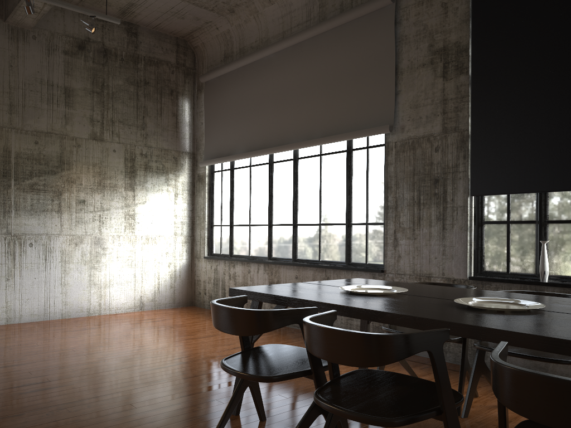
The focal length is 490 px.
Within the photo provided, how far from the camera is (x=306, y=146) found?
725cm

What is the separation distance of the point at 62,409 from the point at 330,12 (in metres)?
6.06

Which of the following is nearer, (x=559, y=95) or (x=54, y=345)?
(x=559, y=95)

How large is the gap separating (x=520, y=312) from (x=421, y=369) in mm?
2666

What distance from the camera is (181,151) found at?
9.66 m

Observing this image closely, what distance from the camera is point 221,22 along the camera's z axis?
29.0ft

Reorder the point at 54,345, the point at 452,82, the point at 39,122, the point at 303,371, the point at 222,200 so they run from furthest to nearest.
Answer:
the point at 222,200 → the point at 39,122 → the point at 54,345 → the point at 452,82 → the point at 303,371

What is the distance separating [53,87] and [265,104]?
3.48 meters

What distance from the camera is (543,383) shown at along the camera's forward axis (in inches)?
63.8

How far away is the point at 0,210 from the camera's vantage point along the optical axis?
759cm

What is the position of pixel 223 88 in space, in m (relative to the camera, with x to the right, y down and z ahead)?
(-1.13, -2.59, 9.05)

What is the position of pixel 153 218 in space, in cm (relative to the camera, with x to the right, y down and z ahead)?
(-247, -21, 927)

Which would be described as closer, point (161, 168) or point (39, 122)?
point (39, 122)

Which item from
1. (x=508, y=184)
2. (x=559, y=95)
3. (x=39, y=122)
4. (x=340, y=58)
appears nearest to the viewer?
(x=559, y=95)

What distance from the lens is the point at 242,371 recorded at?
310 cm

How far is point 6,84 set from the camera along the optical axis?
765 cm

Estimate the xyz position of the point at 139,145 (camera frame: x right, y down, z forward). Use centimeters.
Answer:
(-269, -156, 908)

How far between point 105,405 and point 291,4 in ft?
20.8

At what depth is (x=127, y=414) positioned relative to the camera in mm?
3917

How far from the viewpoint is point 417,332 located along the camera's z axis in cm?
231

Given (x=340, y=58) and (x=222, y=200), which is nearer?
(x=340, y=58)

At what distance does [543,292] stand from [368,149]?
3.22 meters

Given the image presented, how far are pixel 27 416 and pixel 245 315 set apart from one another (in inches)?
86.0
